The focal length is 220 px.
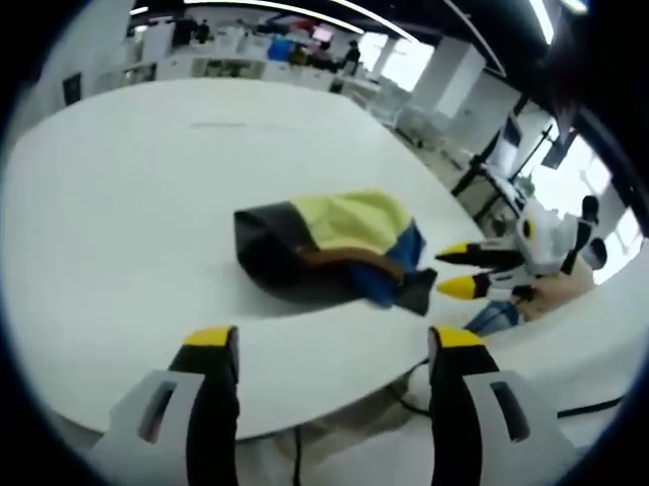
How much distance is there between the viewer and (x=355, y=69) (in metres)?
2.585

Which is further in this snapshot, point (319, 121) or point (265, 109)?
point (319, 121)

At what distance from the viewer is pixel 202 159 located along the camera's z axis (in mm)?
323

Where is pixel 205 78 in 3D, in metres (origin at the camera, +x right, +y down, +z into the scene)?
(-0.562, -0.752, 0.663)

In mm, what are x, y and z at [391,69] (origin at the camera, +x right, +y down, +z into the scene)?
(1852, -4927, 4426)

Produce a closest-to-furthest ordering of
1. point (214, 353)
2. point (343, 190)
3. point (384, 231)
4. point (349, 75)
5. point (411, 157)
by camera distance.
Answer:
1. point (214, 353)
2. point (384, 231)
3. point (343, 190)
4. point (411, 157)
5. point (349, 75)

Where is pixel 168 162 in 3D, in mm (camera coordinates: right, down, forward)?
(-281, -140, 290)

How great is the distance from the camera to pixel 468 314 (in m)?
0.307

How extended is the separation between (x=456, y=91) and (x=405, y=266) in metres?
4.434

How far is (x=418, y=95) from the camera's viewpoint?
3.237 m

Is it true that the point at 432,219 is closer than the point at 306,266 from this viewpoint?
No

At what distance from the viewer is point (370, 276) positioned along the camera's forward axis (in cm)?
25.9

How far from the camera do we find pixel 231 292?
0.693 ft

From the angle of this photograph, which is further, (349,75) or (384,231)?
(349,75)

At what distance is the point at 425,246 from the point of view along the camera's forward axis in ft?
1.237

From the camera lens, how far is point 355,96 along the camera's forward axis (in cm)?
189.0

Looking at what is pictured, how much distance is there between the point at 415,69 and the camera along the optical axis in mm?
3810

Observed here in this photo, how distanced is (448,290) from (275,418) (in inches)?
9.37

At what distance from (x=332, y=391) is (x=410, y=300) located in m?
0.169

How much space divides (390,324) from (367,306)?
39mm

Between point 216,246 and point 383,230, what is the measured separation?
0.215 meters

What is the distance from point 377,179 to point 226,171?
32.8cm

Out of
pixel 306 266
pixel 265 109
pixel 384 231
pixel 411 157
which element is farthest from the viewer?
pixel 411 157
